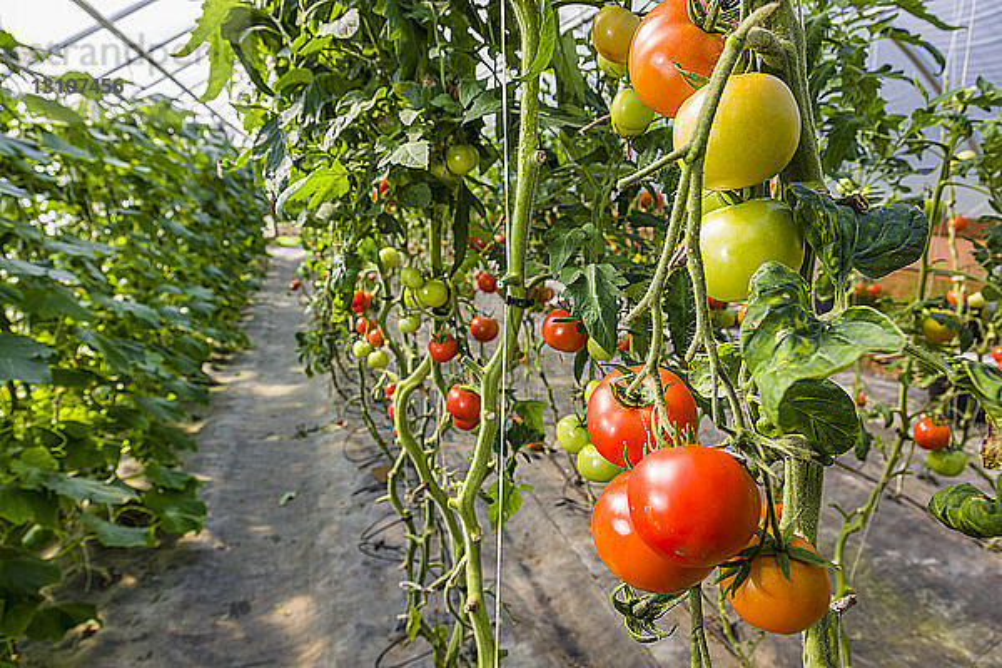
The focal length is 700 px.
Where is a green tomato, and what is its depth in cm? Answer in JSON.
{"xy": [747, 244], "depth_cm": 41.6}
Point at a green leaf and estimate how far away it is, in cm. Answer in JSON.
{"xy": [804, 336], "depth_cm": 33.3}
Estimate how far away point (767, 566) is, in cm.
43.7
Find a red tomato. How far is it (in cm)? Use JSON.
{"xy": [693, 505], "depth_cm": 37.1}
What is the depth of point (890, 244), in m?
0.403
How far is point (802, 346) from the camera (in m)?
0.330
